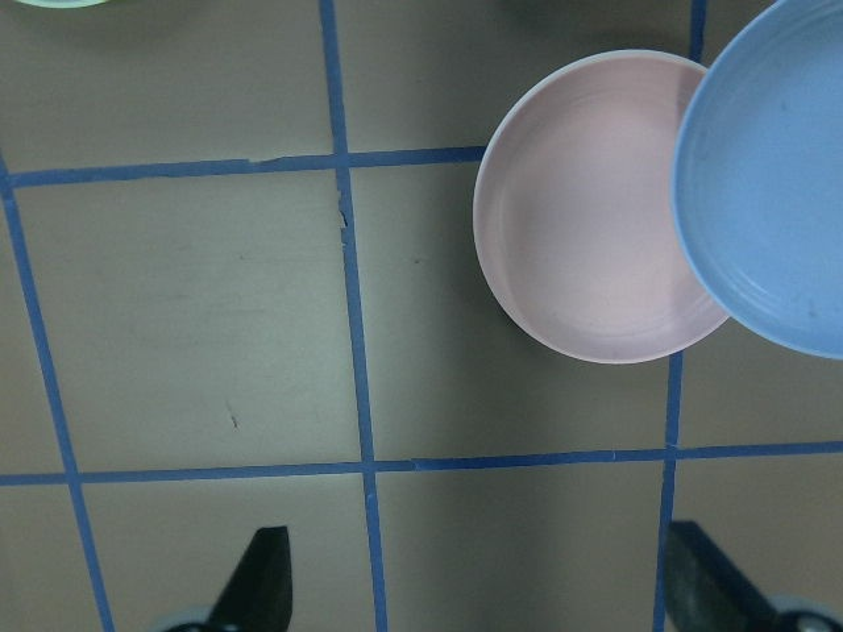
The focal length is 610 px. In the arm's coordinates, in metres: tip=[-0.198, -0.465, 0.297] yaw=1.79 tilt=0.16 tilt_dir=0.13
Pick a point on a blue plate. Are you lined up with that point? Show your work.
Blue plate: at (759, 148)
Going straight down, the gripper lands at: (447, 285)
Offset right in the picture ≈ 0.179 m
Offset up in the picture ≈ 0.098 m
Picture right, in the arm's axes = (cos(yaw), sin(yaw)) = (cos(1.79), sin(1.79)) = (-0.217, 0.976)
Picture up, in the arm's axes = (-sin(yaw), cos(yaw)) = (-0.976, -0.217)
Move = offset right * picture right + offset up * picture up = 0.179 * (-0.217, 0.976) + 0.098 * (-0.976, -0.217) = (-0.134, 0.153) m
Goal = tip + move = (-0.198, -0.465) + (-0.134, 0.153) = (-0.332, -0.312) m
Length of the move = sqrt((-0.134)^2 + 0.153^2) = 0.203 m
Lined up (within 0.02 m)? 0.203 >= 0.02, so no
